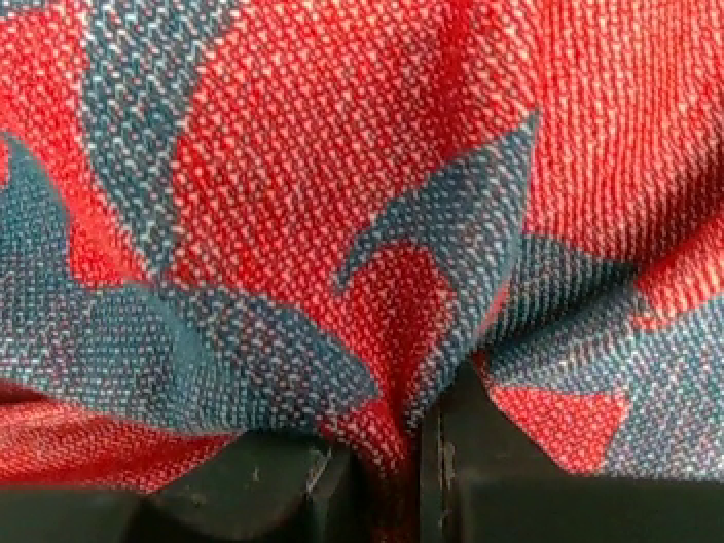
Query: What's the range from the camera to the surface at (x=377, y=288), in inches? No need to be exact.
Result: 4
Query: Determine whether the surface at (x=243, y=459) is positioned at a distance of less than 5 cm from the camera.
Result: no
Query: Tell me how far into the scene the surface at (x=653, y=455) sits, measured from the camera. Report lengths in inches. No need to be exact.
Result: 5
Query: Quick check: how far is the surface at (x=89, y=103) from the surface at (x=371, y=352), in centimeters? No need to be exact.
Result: 5
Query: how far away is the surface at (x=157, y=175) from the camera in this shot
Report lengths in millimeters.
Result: 99
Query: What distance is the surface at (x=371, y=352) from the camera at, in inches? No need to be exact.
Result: 4
